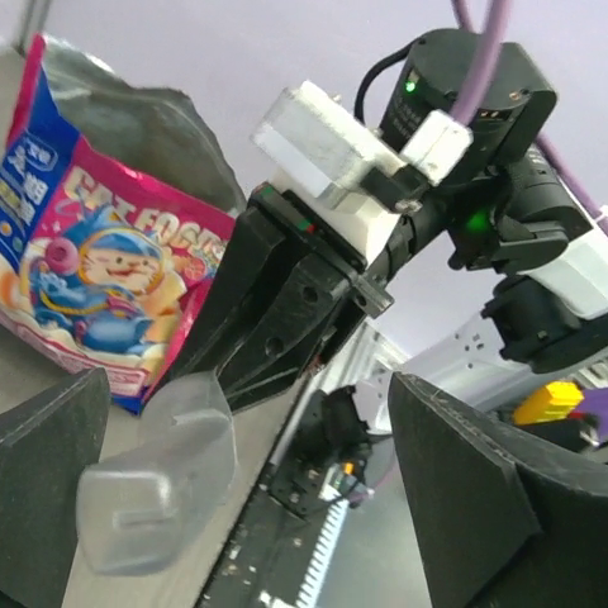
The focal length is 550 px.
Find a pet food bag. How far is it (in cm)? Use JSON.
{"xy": [82, 253], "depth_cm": 49.4}
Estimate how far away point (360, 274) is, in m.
0.236
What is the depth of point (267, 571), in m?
0.650
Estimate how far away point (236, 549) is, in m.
0.645
